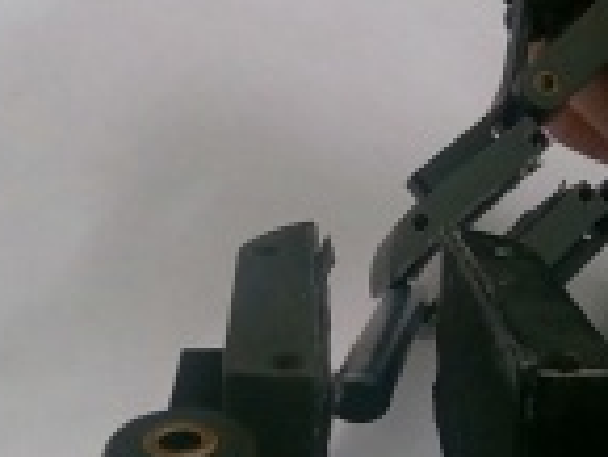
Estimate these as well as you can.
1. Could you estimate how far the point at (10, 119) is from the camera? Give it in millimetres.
255 mm
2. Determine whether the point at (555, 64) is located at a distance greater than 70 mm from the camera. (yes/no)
yes
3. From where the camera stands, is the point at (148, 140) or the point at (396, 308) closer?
the point at (396, 308)
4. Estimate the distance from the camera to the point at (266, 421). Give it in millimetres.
79 mm
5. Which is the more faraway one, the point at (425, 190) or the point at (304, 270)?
the point at (425, 190)
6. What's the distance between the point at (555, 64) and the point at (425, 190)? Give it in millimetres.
35 mm
